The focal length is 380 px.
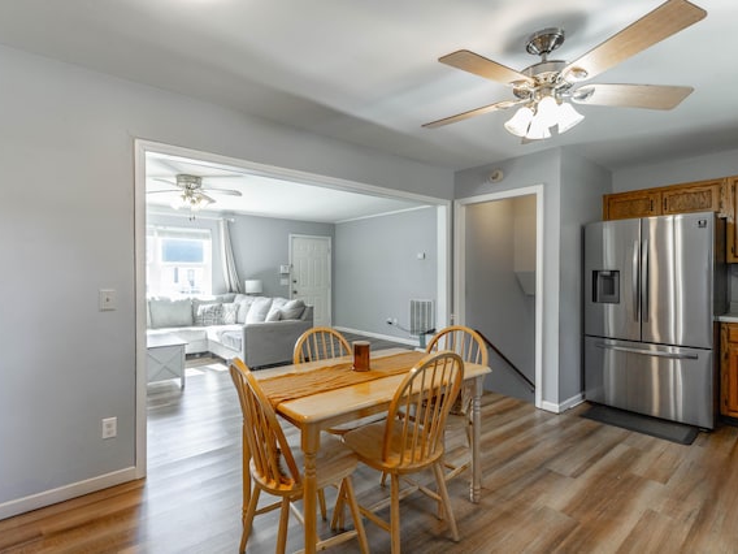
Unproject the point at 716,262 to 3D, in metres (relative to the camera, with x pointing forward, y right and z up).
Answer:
(3.32, 2.93, 0.13)

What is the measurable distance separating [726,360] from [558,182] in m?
2.05

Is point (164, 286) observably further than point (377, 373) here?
Yes

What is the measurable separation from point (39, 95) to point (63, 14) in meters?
0.56

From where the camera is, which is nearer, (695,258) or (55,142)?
(55,142)

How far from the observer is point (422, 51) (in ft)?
6.63

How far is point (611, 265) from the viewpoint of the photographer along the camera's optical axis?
3.70m

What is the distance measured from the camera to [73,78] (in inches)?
83.7

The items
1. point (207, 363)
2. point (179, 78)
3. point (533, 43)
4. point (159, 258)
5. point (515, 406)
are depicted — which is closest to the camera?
point (533, 43)

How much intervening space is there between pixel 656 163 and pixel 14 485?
5.83 m

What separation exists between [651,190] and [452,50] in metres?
3.20

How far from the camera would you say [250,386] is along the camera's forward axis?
144cm

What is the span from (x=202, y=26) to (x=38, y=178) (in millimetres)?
1240

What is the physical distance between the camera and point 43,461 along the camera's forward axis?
2062 mm

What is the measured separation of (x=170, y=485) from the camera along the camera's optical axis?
2.31 meters

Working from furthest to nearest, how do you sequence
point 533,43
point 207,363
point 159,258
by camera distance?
1. point 159,258
2. point 207,363
3. point 533,43

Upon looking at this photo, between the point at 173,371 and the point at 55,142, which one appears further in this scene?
the point at 173,371

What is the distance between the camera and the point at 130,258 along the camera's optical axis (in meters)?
2.33

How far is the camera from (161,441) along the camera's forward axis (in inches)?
115

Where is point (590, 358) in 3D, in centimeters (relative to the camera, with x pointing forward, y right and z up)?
(388, 220, -81)

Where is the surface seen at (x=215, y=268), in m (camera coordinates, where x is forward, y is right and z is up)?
(7.19, -2.95, 0.16)

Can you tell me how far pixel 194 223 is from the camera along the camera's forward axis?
696cm

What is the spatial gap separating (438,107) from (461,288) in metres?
2.23
